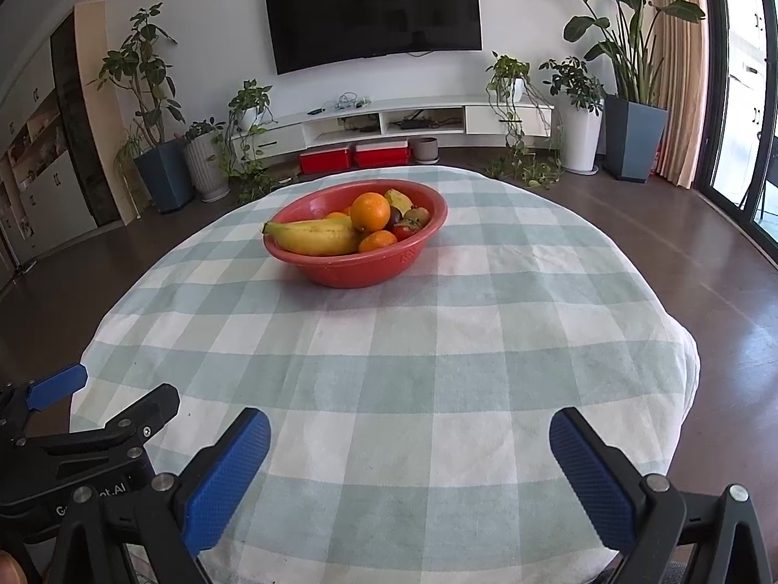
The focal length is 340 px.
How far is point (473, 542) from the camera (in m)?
0.154
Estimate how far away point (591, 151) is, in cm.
173.8
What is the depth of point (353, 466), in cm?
19.8
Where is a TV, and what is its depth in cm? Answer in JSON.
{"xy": [350, 26], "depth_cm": 155.1}
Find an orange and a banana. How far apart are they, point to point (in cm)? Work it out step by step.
Orange: at (372, 209), depth ≈ 30.1 cm
Banana: at (323, 237), depth ≈ 29.5 cm
Difference across the image ≈ 5.1 cm
Depth difference = 30.1 - 29.5 = 0.6 cm
Distance = √(difference across the image² + depth difference²) = √(5.1² + 0.6²) = 5.1 cm
